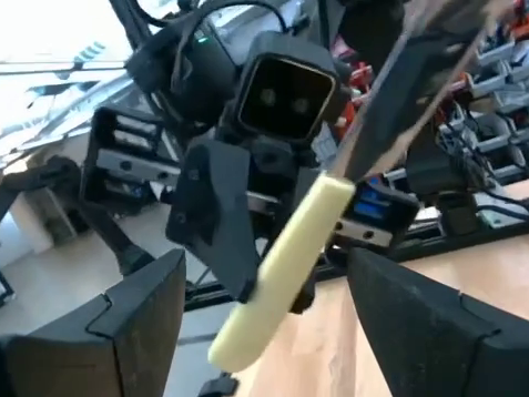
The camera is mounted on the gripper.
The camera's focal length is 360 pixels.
[request] Suppose the robot wants the shiny blade to leave its view as fast as possible. Should it rotate the camera left or right?
[reply] left
[request] If this photo were flipped left to right, which half would the shiny blade appear in, right or left?
[reply] left
